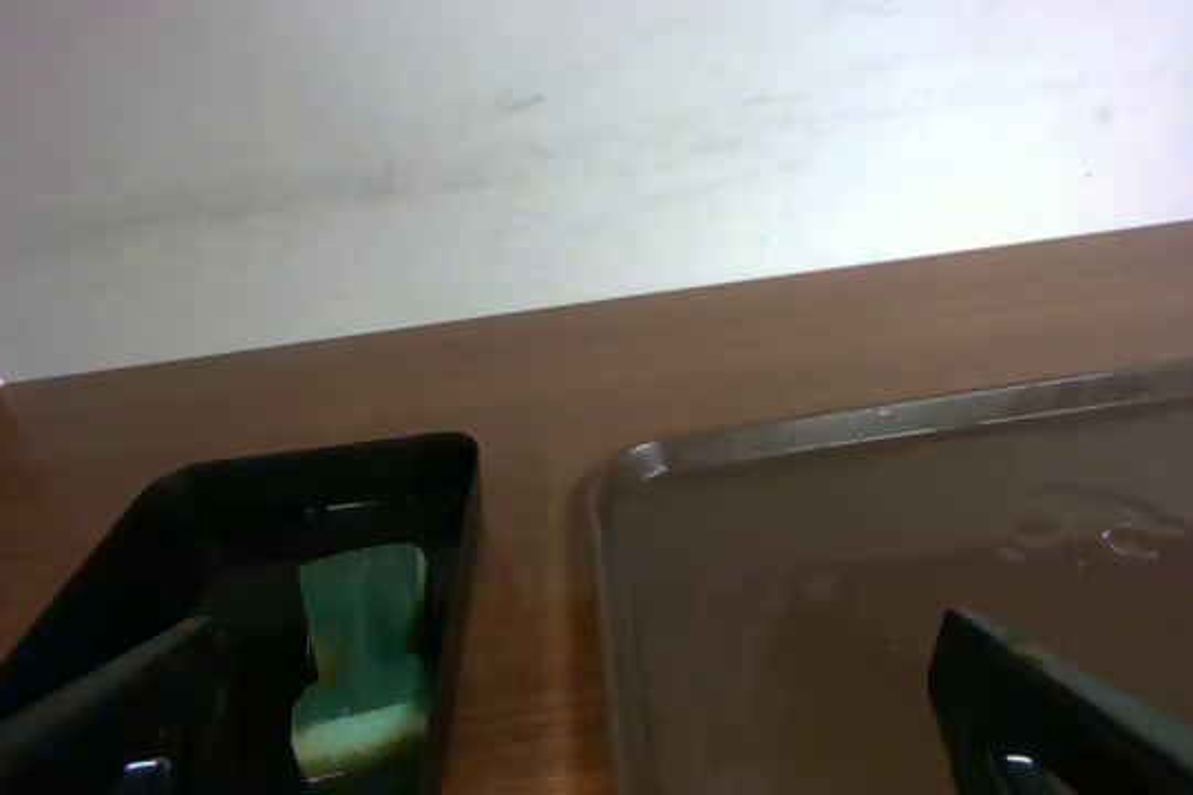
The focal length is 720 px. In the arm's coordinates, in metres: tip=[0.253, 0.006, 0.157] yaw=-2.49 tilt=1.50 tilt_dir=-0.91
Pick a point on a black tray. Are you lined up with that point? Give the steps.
Black tray: at (208, 544)
Where the gripper would land if lowered vertically: below the picture
Gap right in the picture ≈ -0.234 m
Gap up in the picture ≈ 0.238 m
Picture right, in the arm's axes = (cos(yaw), sin(yaw)) = (cos(-2.49), sin(-2.49)) = (-0.795, -0.606)
Picture up, in the arm's axes = (-sin(yaw), cos(yaw)) = (0.606, -0.795)
Move = gap right × picture right + gap up × picture up = -0.234 × (-0.795, -0.606) + 0.238 × (0.606, -0.795) = (0.330, -0.047) m
Goal = tip + move = (0.253, 0.006) + (0.330, -0.047) = (0.583, -0.041) m
Length of the move = √(0.330² + (-0.047)²) = 0.333 m
Lined up (within 0.02 m)? 0.333 ≥ 0.02, so no
